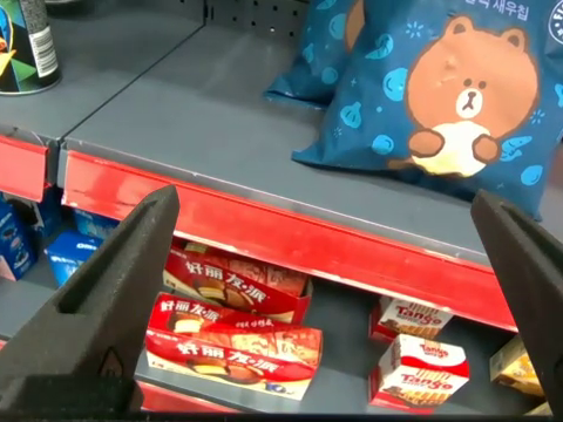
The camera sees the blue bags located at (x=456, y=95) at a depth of 0.233m.
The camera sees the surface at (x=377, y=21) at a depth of 0.239m.
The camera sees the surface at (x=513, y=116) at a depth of 0.237m.
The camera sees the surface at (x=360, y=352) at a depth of 0.593m.
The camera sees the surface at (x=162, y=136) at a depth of 0.288m.
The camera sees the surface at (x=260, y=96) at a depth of 0.349m.
